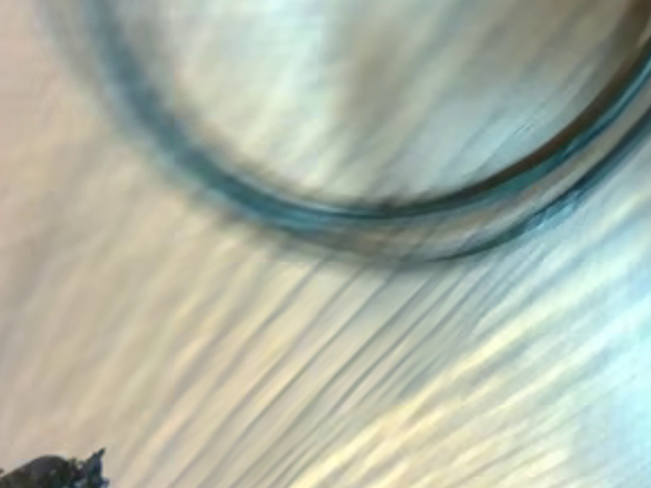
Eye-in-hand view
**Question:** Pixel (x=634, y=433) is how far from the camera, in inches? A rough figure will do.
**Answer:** Looks like 8 in.

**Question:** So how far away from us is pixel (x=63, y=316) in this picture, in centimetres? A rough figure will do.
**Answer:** 26 cm, roughly.

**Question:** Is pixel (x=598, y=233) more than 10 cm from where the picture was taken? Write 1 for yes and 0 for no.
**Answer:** 1

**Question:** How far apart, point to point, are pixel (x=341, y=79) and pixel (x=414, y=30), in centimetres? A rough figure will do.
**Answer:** Estimated: 2 cm.

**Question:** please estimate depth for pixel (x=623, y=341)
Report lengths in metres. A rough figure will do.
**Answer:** Close to 0.19 m.

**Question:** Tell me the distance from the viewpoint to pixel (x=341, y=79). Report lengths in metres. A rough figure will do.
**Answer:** It's 0.19 m away.

